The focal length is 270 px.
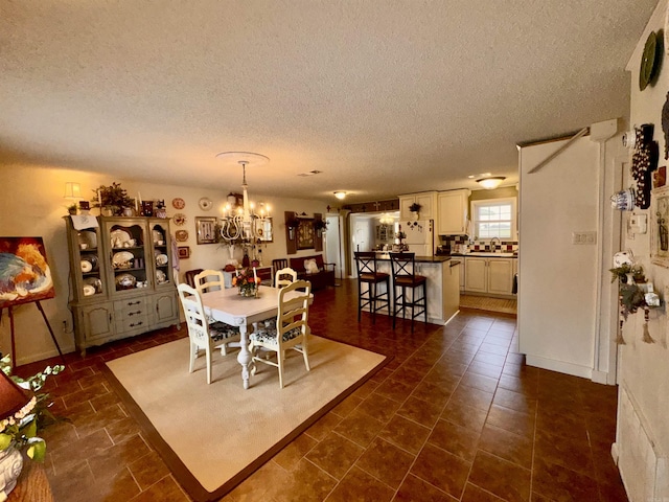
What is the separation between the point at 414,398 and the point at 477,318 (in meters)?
2.51

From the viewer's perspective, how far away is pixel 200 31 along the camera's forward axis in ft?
3.74

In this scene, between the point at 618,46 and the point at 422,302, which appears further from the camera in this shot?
the point at 422,302

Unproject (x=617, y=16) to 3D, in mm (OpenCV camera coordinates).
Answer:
(1163, -965, 1111)

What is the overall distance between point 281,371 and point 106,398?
1564mm

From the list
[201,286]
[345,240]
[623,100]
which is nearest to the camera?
[623,100]

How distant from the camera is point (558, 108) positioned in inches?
77.7

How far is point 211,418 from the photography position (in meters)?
2.12

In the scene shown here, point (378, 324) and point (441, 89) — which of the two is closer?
point (441, 89)

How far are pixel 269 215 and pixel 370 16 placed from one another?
16.7 ft

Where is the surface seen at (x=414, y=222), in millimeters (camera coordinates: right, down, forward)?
(1780, -640, 6016)

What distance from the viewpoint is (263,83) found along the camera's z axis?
1534 millimetres

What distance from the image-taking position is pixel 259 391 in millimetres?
2479

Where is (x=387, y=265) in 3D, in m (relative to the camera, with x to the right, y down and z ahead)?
(0.88, 0.23, 4.49)

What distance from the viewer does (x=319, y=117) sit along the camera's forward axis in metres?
2.00

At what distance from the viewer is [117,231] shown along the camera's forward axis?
3.79 m

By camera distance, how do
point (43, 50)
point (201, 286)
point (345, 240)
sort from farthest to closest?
point (345, 240)
point (201, 286)
point (43, 50)

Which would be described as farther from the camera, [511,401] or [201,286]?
[201,286]

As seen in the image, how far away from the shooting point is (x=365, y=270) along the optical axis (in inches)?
240

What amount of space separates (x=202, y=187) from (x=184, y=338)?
8.24 ft

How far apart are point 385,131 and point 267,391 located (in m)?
2.55

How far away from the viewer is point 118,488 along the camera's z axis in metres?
1.55

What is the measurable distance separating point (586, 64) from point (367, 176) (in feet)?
9.26
